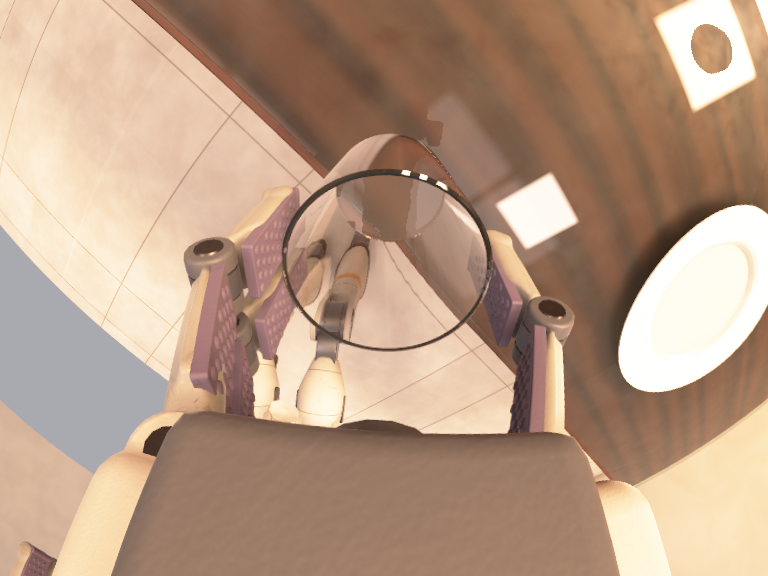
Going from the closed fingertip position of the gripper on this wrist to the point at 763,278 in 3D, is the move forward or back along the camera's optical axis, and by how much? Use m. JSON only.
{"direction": "forward", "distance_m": 0.137}

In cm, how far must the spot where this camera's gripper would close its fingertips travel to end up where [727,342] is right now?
49.6

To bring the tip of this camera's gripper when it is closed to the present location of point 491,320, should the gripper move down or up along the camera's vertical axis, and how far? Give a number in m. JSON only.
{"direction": "down", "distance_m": 0.020}

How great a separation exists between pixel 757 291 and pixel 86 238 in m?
1.93

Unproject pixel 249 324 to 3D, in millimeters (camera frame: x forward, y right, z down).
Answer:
(106, -41, 11)

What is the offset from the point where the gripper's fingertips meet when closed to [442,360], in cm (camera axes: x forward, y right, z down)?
(131.1, 23.4, 30.1)

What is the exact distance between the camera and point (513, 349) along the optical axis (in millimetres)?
107

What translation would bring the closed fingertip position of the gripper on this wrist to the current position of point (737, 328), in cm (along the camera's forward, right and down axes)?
(18.1, 45.5, 6.1)

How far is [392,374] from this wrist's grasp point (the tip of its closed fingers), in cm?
141.5

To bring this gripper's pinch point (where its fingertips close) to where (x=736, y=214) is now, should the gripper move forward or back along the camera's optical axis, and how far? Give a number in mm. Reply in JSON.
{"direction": "forward", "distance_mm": 99}

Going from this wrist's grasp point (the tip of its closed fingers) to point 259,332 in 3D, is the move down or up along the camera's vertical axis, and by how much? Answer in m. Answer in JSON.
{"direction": "down", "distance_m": 0.023}

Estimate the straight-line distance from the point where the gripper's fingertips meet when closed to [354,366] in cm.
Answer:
139.2

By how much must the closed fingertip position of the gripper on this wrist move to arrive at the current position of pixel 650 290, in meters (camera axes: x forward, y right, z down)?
(0.153, 0.253, 0.012)

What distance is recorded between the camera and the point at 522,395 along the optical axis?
7.9 cm

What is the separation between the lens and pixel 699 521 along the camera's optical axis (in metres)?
1.33

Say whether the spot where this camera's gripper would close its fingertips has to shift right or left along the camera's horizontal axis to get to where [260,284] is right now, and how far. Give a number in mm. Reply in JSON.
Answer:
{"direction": "left", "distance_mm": 37}

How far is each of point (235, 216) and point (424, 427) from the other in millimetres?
1297

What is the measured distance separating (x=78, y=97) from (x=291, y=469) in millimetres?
1512

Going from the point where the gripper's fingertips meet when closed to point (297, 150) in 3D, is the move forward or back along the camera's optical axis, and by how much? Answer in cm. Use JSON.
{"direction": "forward", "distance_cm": 11.9}

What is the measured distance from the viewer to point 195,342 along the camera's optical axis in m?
0.06
